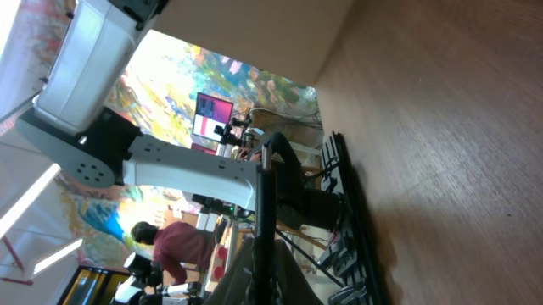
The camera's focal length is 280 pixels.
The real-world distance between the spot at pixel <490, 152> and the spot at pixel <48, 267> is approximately 4.82 m.
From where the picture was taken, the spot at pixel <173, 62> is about 2.52 m away.
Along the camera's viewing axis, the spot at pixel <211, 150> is 2.84 m out.
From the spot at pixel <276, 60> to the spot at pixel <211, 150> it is 2.10 m.
